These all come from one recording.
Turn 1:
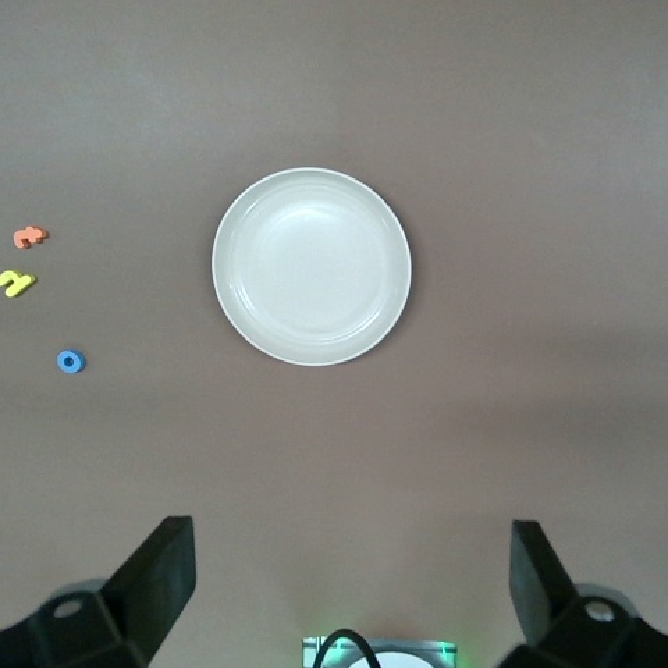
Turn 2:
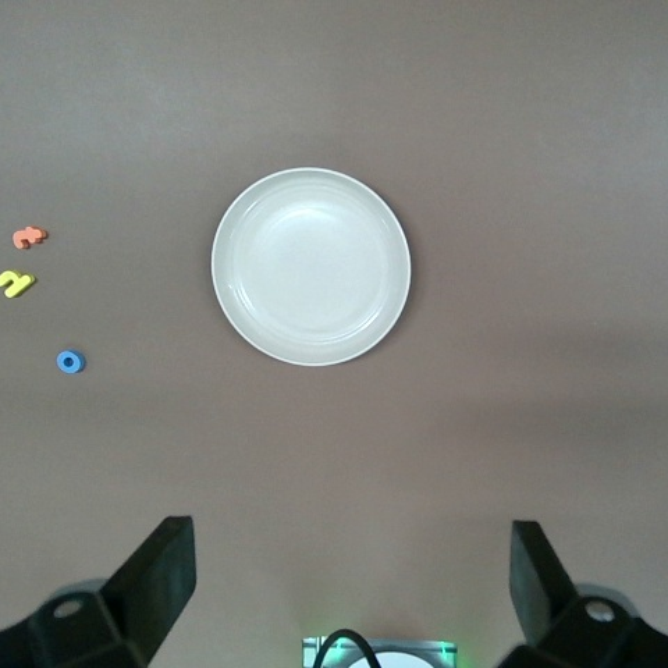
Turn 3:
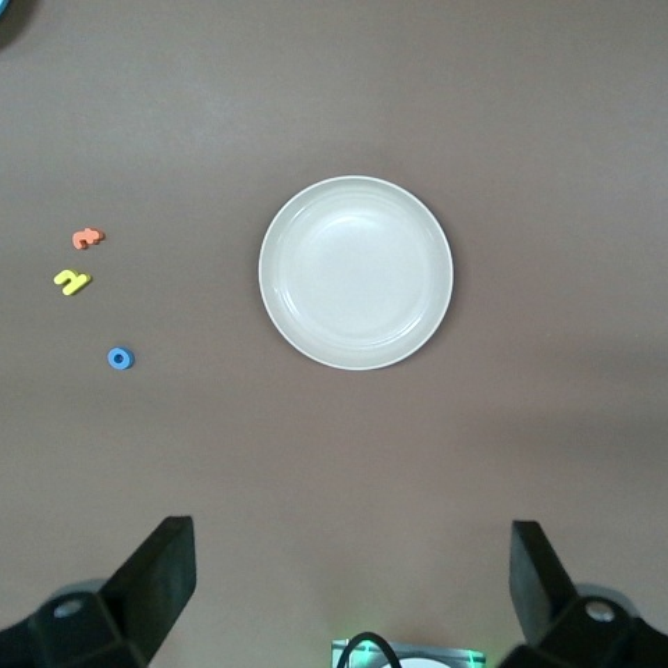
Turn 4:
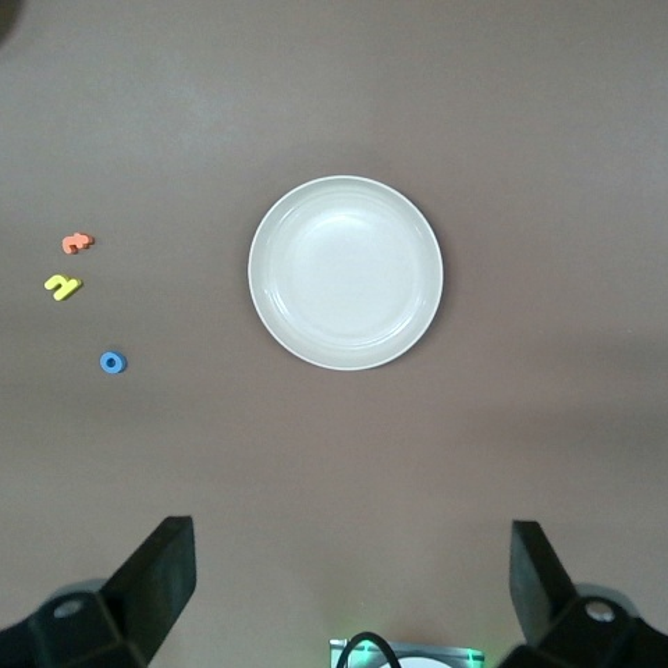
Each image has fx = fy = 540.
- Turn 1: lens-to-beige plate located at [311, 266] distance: 0.56m
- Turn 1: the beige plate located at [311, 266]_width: 0.20m
